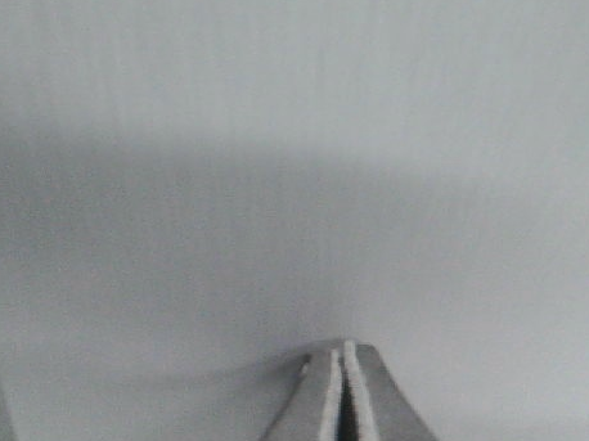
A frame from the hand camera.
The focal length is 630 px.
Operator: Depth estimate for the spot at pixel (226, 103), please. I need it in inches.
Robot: Estimated at 3.8 inches.
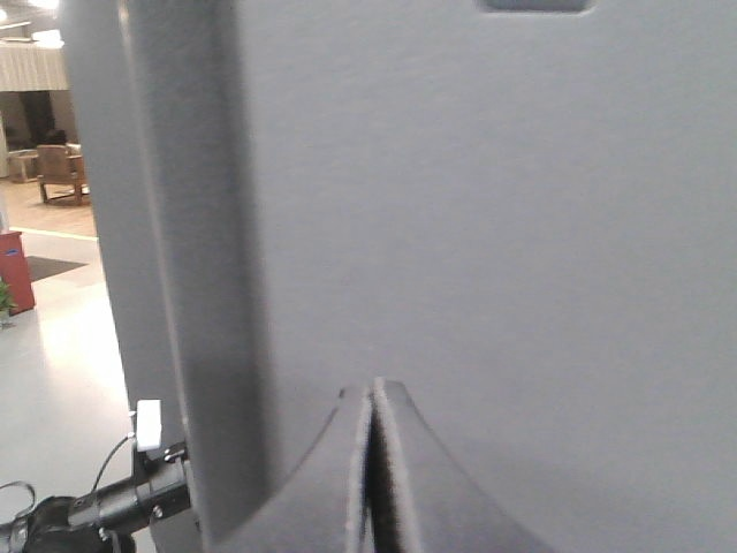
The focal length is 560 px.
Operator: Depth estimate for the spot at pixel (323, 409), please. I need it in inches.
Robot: Estimated at 9.8 inches.
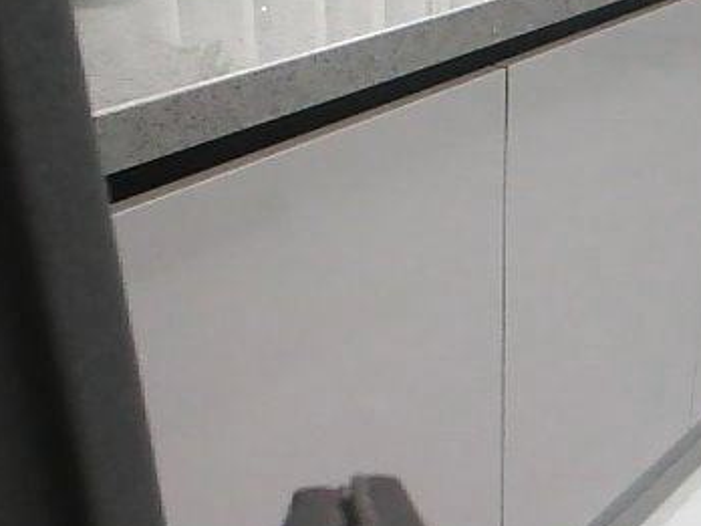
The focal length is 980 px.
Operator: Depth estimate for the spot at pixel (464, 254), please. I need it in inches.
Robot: Estimated at 38.1 inches.
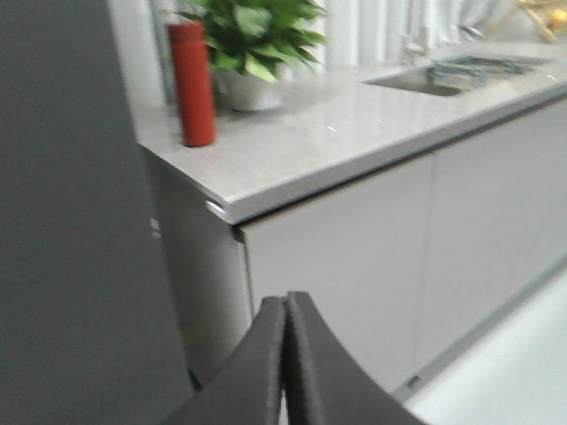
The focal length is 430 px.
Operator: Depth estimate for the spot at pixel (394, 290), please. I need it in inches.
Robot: Estimated at 39.9 inches.
